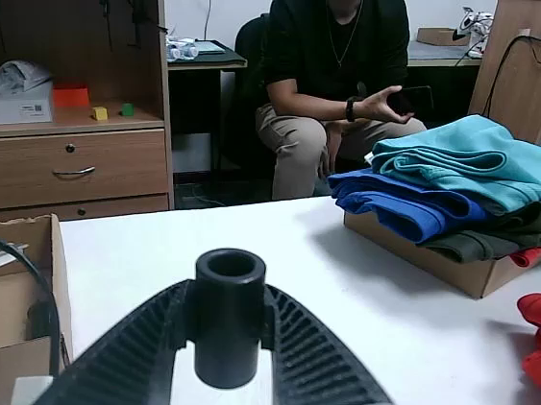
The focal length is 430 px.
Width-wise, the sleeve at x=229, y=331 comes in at 0.02 m.
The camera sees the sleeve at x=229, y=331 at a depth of 0.12 m.
